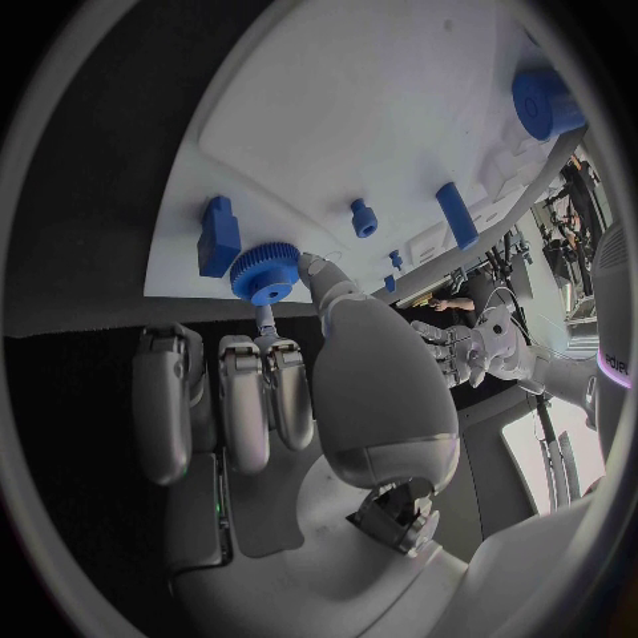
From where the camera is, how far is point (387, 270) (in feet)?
0.901

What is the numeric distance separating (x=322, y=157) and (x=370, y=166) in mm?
25

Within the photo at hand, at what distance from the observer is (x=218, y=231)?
0.062m

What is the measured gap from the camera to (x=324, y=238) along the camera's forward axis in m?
0.135

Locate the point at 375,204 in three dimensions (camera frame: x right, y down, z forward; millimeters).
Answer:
(36, -54, 94)

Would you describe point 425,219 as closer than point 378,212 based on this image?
No

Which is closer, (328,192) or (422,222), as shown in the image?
(328,192)

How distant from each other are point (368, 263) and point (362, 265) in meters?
0.011

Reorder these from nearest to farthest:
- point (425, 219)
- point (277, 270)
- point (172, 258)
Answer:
point (172, 258), point (277, 270), point (425, 219)

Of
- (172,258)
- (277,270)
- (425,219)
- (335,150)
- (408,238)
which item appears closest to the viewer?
(335,150)

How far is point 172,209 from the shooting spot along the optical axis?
0.199ft

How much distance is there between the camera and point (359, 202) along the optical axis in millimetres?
85

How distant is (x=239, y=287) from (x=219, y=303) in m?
0.061

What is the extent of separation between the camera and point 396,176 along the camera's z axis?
0.251 feet

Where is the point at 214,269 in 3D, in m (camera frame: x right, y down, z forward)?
(-0.044, -0.018, 0.071)

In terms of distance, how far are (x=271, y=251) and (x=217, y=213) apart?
0.052m

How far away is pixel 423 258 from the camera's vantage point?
0.252 m

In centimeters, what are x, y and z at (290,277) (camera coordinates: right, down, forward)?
(-1.9, -2.7, 14.1)

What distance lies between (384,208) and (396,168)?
29 millimetres

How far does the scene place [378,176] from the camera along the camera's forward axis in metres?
0.074

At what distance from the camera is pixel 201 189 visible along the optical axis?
0.200 feet

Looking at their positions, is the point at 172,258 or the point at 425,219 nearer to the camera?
the point at 172,258

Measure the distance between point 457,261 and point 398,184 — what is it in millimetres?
572
